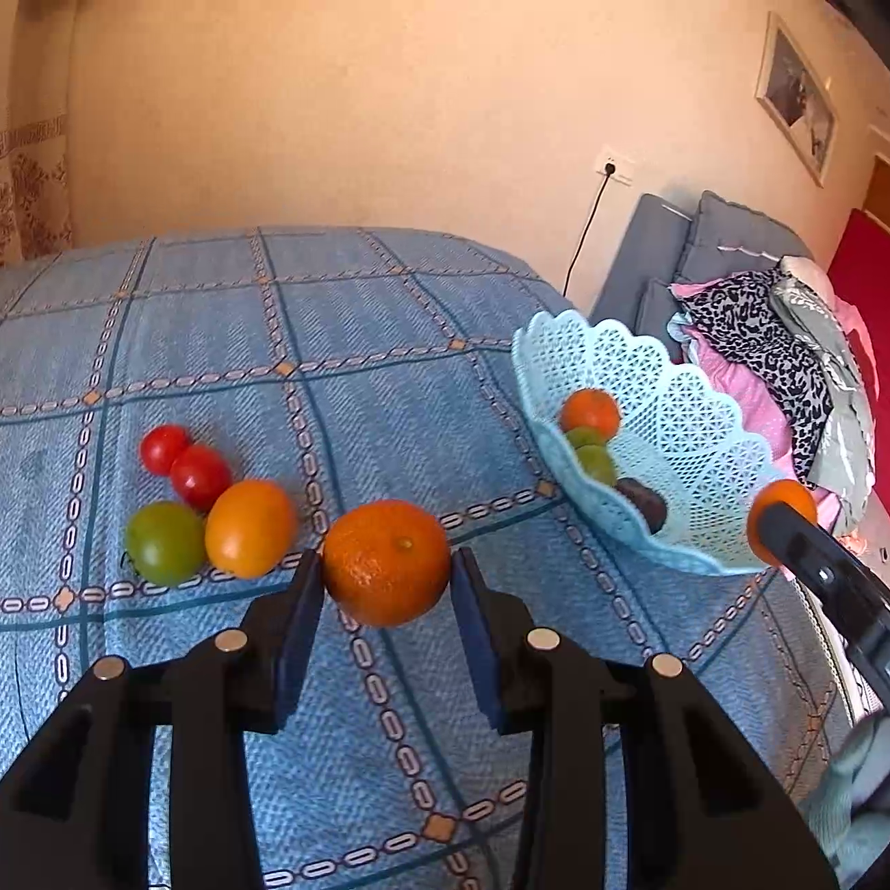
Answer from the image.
1. To centre the basket seen at (700,437) in the photo, should the camera be panned right or left?
right
2. If you kept only the pixel columns with index below width / 2, would the green tomato seen at (163,543) still be visible?
yes
